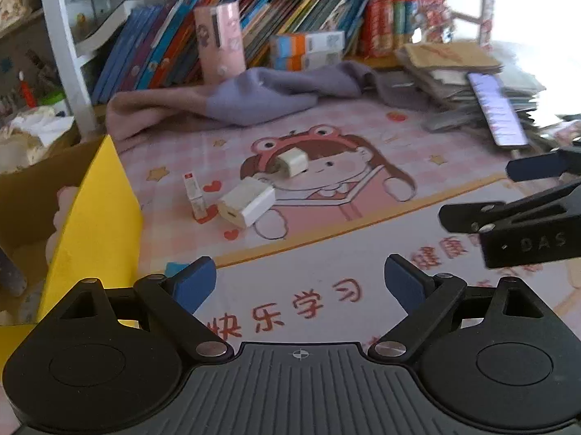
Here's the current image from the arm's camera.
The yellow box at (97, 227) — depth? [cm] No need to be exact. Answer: 21 centimeters or so.
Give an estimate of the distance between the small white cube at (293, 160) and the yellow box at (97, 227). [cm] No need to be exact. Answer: Close to 24 centimeters.
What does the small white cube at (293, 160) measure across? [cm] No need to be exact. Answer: That'd be about 4 centimeters.
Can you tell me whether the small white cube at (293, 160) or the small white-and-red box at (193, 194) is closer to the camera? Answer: The nearer one is the small white-and-red box.
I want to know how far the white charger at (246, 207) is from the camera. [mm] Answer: Looks like 306 millimeters.
